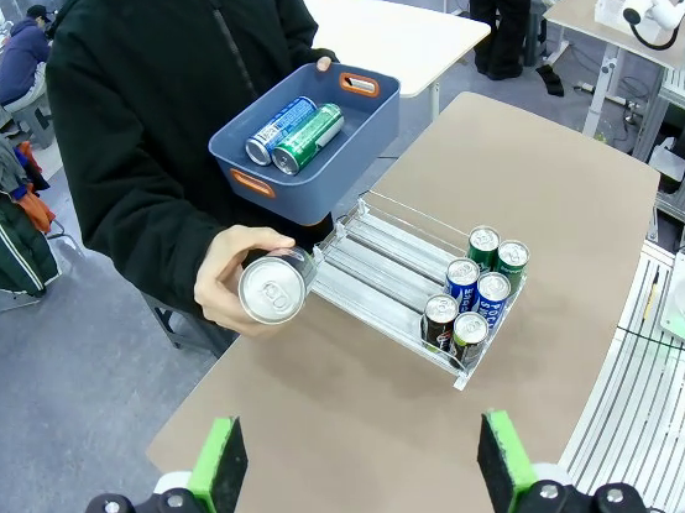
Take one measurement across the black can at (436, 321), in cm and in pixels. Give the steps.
Real size ~ 4.9 cm
Edges: (422, 318), (453, 326)
Apparent size = sqrt((453 - 422)**2 + (326 - 318)**2) = 32 px
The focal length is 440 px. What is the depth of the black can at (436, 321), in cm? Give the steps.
Depth = focal length * real size / apparent size = 440 * 4.9 / 32 = 67.4 cm
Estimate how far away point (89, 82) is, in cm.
49.5
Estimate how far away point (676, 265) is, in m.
0.934
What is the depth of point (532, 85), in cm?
262.7
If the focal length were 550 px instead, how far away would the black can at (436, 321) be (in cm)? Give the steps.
Depth = focal length * real size / apparent size = 550 * 4.9 / 32 = 84.2 cm
